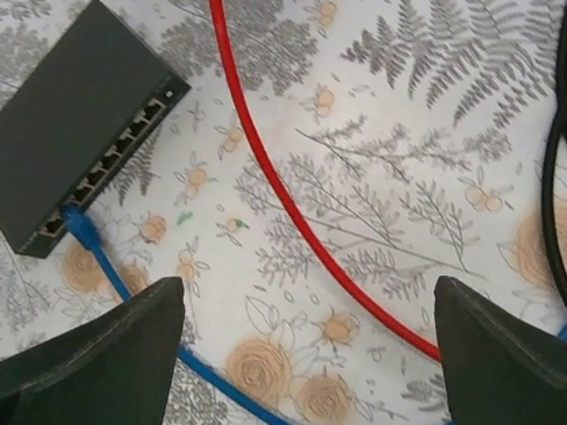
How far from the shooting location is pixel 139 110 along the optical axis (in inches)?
13.58

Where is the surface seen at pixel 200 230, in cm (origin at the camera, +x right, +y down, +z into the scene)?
(-5.1, 1.1, 33.3)

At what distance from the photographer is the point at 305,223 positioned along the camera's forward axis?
30.3 cm

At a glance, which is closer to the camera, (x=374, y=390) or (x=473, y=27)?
(x=374, y=390)

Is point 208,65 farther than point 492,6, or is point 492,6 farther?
point 208,65

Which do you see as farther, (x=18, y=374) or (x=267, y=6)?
(x=267, y=6)

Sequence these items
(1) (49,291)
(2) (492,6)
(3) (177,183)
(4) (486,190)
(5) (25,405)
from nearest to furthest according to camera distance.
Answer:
(5) (25,405) → (4) (486,190) → (2) (492,6) → (3) (177,183) → (1) (49,291)

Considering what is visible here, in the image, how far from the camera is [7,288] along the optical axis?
1.276 ft

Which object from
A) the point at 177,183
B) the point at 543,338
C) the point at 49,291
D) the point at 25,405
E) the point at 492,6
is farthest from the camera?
the point at 49,291

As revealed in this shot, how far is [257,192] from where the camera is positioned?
322 millimetres

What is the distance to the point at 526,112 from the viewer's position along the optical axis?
0.268 m

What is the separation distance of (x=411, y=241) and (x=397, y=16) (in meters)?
0.133

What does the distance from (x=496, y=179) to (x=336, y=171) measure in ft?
0.286

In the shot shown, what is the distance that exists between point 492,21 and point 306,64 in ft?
0.359

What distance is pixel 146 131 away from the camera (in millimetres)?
361

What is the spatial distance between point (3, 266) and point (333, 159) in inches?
10.14

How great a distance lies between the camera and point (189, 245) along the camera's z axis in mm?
334

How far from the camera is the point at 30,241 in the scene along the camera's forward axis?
14.14 inches

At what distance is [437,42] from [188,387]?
0.243m

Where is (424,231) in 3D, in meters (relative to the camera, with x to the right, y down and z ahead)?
(0.074, 0.010, 0.276)

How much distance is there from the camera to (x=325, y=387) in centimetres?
27.9

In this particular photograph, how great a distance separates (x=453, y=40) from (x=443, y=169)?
0.246 feet

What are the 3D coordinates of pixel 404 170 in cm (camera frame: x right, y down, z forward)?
(6.6, -2.3, 28.8)
